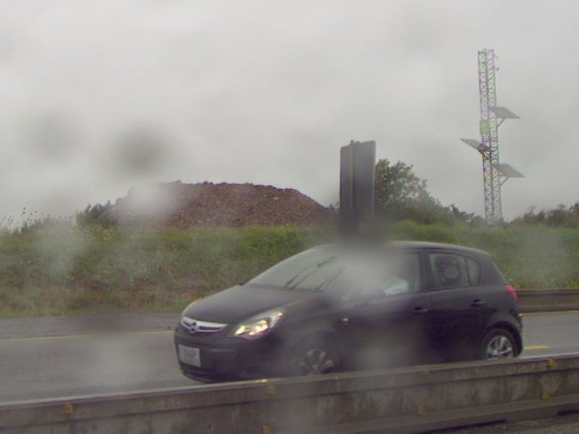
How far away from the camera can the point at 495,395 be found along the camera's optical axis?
721cm

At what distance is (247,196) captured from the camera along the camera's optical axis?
39152 mm

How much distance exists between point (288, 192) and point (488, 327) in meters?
35.6

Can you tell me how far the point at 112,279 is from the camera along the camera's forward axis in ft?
69.6

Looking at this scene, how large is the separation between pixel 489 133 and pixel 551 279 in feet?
146

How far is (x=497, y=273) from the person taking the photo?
5.60 m

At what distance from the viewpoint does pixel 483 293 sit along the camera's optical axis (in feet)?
18.6

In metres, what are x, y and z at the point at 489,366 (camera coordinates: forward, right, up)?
(7.07, 1.63, -1.19)

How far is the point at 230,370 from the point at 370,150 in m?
10.4

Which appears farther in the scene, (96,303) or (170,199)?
(170,199)

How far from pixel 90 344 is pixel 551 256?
22.3ft

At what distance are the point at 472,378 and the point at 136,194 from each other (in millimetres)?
30832

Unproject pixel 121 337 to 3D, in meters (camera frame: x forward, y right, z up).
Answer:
(11.21, -2.35, -1.62)

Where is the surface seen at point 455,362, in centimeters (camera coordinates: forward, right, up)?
(683, 131, -113)

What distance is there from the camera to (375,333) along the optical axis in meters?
8.04

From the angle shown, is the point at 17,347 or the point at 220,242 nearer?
the point at 17,347

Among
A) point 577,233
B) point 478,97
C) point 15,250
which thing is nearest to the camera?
point 577,233

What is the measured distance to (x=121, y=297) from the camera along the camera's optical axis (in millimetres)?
20230

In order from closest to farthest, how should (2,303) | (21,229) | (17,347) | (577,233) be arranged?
(577,233) → (17,347) → (2,303) → (21,229)

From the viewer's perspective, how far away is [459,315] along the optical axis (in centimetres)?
572

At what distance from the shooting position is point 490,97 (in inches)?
1931

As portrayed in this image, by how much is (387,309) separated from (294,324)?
942 mm

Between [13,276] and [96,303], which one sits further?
[13,276]
